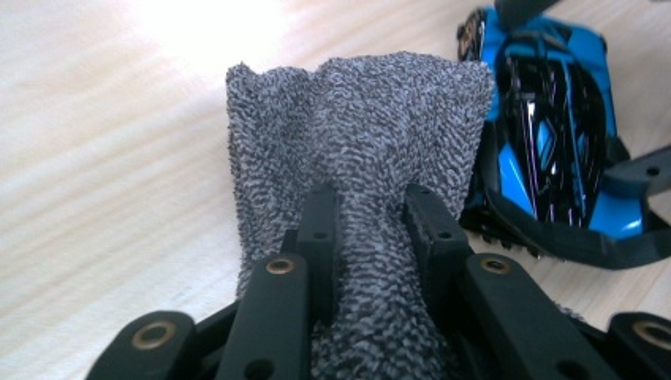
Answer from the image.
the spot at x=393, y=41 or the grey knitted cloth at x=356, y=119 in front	grey knitted cloth at x=356, y=119
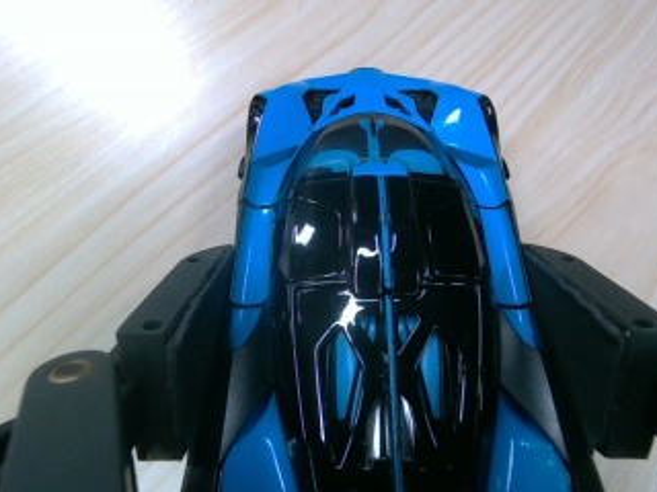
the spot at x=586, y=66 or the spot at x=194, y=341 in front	spot at x=194, y=341
